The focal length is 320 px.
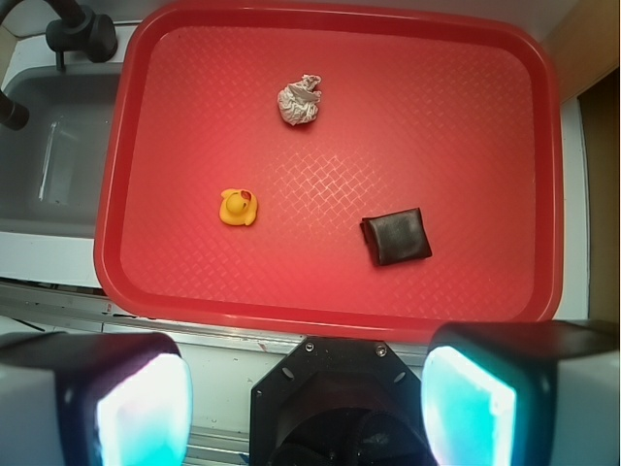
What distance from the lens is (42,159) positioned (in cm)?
31.4

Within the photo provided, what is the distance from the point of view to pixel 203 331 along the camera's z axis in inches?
11.12

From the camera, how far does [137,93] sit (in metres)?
0.292

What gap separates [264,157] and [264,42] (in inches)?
4.53

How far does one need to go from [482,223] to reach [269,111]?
0.712 ft

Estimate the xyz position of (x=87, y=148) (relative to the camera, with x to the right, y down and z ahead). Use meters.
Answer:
(-0.212, -0.092, 0.316)

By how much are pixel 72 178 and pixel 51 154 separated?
0.037m

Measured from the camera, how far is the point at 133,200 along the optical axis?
0.935ft

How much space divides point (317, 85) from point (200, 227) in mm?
167

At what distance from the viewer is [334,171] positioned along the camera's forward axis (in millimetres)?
284

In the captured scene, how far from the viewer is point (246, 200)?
10.85 inches

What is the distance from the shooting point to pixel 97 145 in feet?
1.036

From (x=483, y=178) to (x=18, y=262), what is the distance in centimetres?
45.5

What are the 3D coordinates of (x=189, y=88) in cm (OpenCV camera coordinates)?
(-9.8, -13.9, 29.2)

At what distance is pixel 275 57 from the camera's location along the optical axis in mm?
295

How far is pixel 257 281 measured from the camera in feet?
0.904

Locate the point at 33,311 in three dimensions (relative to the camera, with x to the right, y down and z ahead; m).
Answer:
(-0.257, 0.072, 0.295)

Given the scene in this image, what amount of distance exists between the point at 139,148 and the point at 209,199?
83 millimetres
